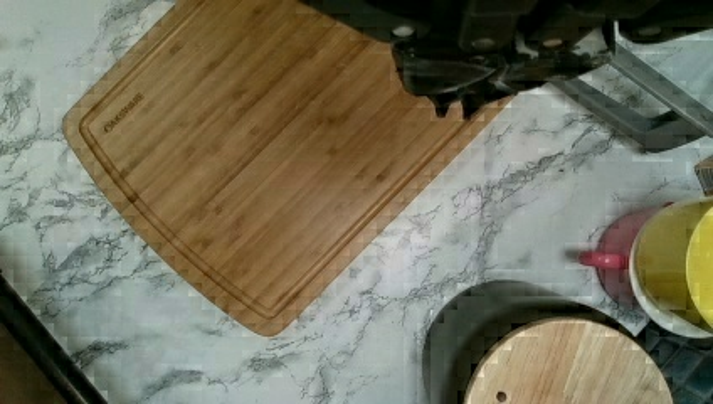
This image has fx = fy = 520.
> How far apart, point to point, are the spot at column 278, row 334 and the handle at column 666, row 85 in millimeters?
411
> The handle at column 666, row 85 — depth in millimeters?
437
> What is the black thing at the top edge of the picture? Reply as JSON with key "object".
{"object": "robot gripper"}
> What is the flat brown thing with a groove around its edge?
It is a wooden cutting board.
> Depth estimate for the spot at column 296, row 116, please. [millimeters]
500
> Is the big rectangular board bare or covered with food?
Bare, no food on it
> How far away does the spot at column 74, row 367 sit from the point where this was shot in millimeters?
472
